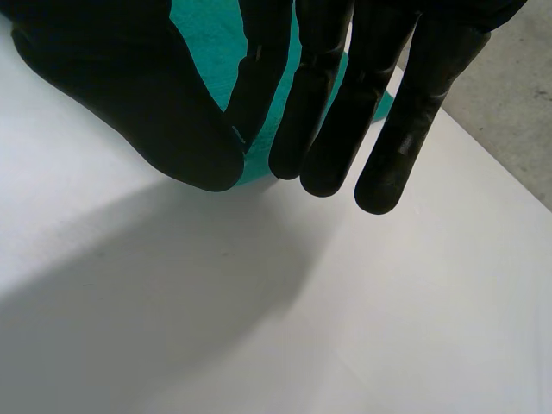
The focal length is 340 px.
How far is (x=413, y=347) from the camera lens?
207 millimetres

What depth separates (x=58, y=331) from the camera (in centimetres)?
11.9

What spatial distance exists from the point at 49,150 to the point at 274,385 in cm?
14.7

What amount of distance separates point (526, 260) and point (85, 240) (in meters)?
0.436

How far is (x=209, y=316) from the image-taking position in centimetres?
15.1

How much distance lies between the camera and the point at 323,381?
0.163 m

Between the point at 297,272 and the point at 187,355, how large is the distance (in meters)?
0.076

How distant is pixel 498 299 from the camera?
0.294m

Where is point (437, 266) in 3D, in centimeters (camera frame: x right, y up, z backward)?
(13.2, -5.0, -27.2)

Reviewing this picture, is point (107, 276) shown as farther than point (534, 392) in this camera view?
No

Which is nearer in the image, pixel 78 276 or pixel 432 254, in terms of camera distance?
pixel 78 276

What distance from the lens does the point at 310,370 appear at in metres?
0.163

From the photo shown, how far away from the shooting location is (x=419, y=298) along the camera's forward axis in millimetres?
236

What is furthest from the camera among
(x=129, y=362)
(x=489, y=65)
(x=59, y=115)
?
(x=489, y=65)

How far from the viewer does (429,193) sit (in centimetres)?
33.9

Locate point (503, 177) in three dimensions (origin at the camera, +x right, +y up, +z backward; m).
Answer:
(0.364, 0.043, -0.532)

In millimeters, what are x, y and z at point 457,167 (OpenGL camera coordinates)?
(237, 47, -434)

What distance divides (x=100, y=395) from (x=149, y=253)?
58 mm

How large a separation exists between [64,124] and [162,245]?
0.078m

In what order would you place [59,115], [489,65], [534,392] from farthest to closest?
[489,65]
[534,392]
[59,115]

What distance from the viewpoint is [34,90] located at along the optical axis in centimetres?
16.8

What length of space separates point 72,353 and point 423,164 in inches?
14.46

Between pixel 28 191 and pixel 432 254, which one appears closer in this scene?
pixel 28 191
